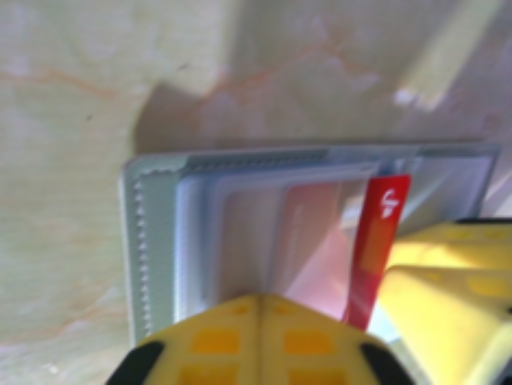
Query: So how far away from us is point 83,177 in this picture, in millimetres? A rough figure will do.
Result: 67mm
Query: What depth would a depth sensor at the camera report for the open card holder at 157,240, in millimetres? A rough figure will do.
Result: 73mm
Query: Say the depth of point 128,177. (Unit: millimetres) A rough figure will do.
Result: 66mm
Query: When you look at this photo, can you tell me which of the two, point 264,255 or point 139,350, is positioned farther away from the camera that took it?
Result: Point 264,255
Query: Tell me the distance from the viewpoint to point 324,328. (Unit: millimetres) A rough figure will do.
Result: 71mm
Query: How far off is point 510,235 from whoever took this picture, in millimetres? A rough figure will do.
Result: 117mm
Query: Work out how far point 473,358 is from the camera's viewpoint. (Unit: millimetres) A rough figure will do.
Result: 81mm
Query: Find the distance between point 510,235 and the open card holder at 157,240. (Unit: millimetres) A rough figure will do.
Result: 126mm
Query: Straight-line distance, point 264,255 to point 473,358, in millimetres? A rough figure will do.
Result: 61mm
